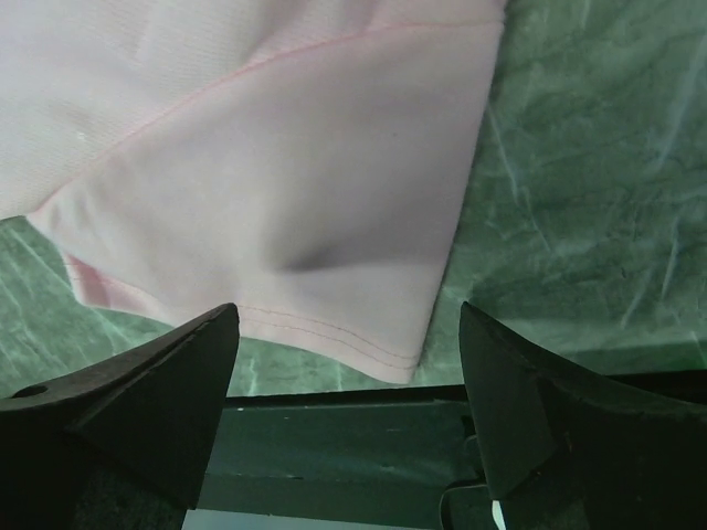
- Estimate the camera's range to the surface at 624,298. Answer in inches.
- That's 5.3 in.
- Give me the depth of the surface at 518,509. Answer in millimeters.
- It's about 92 mm away.
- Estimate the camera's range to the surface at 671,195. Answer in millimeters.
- Estimated at 112 mm.
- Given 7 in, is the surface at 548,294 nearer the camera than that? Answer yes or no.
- Yes.
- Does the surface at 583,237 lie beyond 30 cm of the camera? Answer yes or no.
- No.
